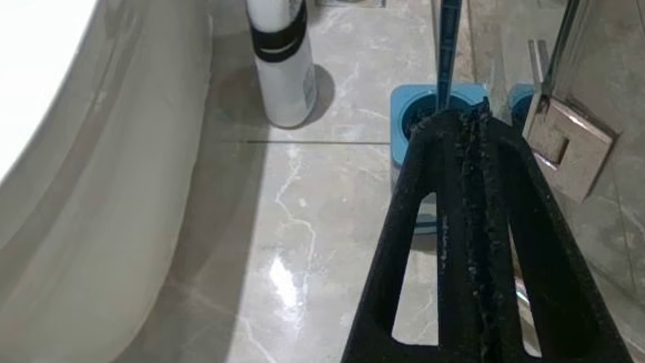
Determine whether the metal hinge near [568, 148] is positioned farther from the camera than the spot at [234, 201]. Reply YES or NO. NO
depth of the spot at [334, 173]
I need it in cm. 82.1 cm
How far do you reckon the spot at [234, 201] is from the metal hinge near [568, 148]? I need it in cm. 41.7 cm
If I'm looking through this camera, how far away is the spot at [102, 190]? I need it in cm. 61.0 cm
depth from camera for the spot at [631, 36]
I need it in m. 0.400 m
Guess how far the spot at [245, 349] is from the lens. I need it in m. 0.729 m
